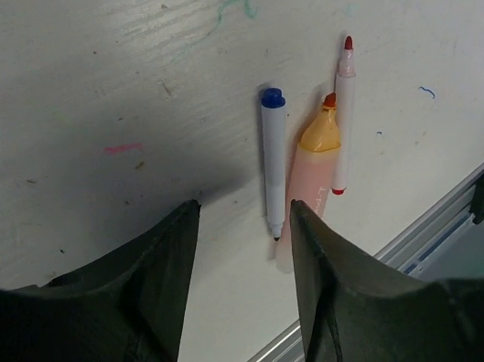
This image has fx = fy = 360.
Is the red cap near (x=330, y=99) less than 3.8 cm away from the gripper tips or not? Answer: nope
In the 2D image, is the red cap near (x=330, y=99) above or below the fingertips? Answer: above
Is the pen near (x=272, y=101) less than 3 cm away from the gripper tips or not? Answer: nope
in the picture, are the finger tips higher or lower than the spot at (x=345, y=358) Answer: higher
